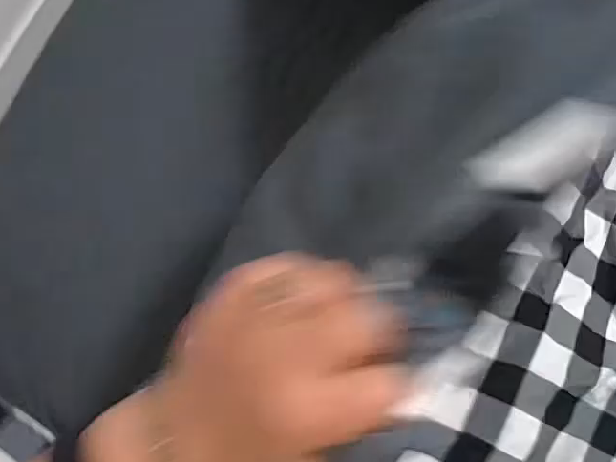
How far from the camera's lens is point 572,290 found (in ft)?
2.726

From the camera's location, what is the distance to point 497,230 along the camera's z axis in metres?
0.263

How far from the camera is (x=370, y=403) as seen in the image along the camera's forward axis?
21.8cm

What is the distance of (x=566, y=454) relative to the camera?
0.745 m

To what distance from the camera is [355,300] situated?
22.6cm

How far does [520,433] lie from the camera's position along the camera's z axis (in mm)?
738

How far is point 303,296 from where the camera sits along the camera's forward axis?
22.3 centimetres

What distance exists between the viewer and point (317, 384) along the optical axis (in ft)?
0.693

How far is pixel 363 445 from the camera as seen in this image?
0.248 m
